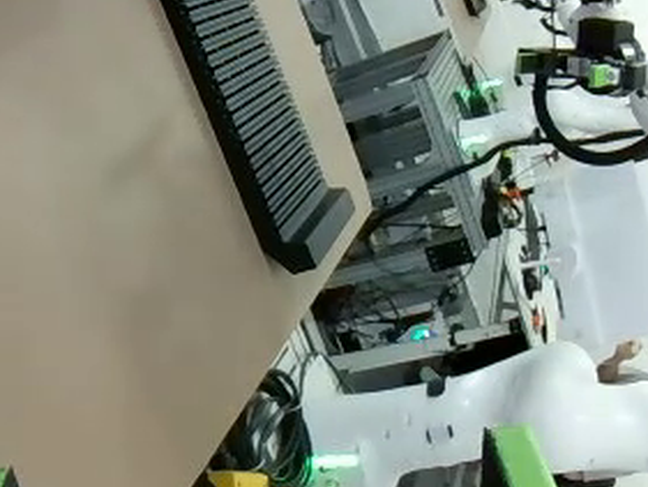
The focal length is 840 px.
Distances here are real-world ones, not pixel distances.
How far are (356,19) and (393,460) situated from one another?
310.1cm

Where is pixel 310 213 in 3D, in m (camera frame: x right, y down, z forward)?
(-0.015, -0.033, 0.937)

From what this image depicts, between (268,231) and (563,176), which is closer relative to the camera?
(268,231)

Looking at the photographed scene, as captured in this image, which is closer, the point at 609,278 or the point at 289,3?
the point at 289,3

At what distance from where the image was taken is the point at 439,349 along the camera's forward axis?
9.983 ft

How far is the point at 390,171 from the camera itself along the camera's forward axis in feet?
9.15

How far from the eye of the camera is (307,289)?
0.94 m

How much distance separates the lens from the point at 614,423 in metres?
0.93

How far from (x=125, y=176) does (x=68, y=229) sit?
9.7 cm

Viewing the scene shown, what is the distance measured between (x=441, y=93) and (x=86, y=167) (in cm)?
221.4

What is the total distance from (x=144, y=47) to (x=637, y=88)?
1.886ft

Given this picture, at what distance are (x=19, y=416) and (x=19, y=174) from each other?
0.17 metres

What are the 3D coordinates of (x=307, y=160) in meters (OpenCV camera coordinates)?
(-0.018, -0.095, 0.964)

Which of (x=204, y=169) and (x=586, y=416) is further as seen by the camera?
(x=586, y=416)

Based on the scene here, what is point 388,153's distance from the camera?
9.265ft

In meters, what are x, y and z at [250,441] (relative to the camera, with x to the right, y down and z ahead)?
(-0.082, 0.231, 0.953)

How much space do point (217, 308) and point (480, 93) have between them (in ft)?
7.81

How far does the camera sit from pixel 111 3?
0.70 metres

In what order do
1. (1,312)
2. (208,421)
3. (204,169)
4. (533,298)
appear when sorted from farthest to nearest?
(533,298)
(204,169)
(208,421)
(1,312)

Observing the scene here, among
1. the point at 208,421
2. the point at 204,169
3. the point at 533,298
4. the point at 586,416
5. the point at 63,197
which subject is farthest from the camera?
the point at 533,298

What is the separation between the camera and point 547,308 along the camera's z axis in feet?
9.50

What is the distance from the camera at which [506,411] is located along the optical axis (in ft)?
3.31

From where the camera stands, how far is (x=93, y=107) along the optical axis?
63.6 cm
